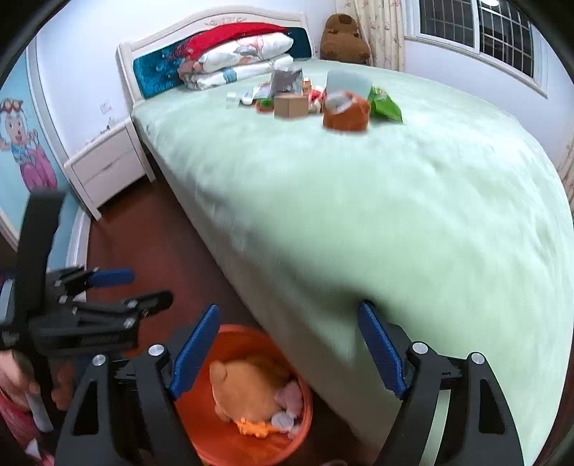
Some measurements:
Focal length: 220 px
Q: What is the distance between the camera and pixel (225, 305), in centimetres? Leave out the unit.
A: 61.2
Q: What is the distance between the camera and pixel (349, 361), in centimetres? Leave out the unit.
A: 11.8
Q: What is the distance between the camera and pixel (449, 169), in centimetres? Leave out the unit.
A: 15.7
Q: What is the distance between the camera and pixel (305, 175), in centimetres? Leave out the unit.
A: 16.0
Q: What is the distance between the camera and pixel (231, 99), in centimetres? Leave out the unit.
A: 34.6
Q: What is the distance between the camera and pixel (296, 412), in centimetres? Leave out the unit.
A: 33.0
